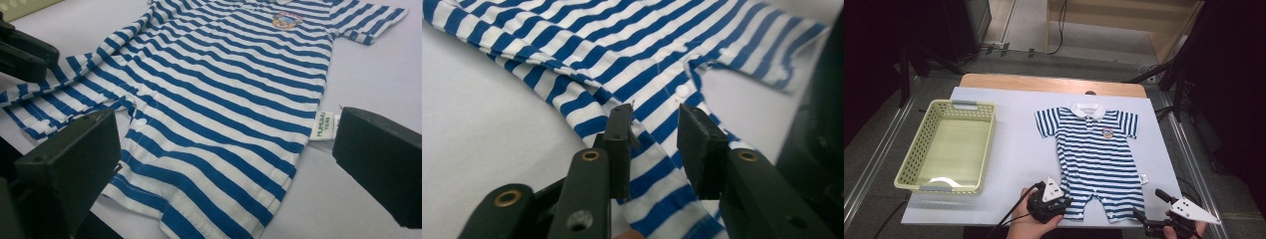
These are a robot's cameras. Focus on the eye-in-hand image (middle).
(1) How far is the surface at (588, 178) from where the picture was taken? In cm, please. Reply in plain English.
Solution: The surface at (588, 178) lies at roughly 6.0 centimeters from the camera.
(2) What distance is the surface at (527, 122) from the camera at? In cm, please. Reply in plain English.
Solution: The surface at (527, 122) lies at roughly 12.5 centimeters from the camera.
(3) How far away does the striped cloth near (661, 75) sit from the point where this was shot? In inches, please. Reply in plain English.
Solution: From the lens, the striped cloth near (661, 75) is about 6.1 inches away.
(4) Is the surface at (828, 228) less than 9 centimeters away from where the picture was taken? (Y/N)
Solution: Y.
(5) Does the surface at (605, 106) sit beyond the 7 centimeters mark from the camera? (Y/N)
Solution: Y.
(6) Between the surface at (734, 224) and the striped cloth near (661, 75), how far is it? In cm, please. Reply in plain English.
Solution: The estimated distance from the surface at (734, 224) to the striped cloth near (661, 75) is 11.0 centimeters.
